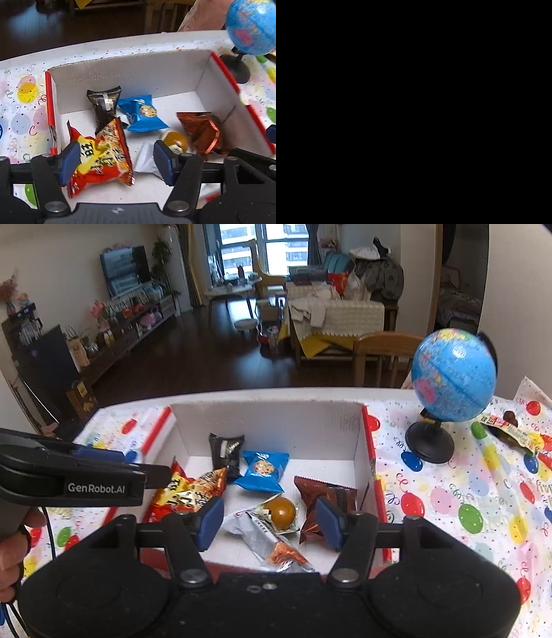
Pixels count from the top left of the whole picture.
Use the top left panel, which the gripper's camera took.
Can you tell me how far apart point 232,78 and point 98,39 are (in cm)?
155.3

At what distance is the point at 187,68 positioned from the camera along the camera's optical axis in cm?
35.9

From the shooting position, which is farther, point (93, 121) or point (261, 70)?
point (261, 70)

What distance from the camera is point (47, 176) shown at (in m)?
0.078

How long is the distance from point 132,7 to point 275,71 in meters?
1.886

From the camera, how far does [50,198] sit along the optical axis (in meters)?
0.064

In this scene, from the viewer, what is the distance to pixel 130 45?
485 mm

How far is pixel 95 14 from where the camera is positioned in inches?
74.67

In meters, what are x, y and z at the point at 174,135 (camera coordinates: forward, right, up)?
(0.316, 0.055, -0.036)

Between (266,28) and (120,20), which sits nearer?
(266,28)

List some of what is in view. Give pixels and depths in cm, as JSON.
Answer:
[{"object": "black packet", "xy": [103, 106], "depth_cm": 32.2}, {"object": "red-yellow bag", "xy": [101, 157], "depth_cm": 25.3}, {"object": "cardboard box", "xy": [147, 76], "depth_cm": 34.6}]

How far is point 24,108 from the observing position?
346 millimetres

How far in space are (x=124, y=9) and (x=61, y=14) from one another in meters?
0.670

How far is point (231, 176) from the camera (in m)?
0.081

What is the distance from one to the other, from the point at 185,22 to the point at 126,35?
996 millimetres

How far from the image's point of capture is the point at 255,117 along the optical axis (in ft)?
0.888

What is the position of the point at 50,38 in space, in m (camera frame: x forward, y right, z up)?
(1.631, -0.756, 0.638)

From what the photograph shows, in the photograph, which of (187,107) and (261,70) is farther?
(261,70)
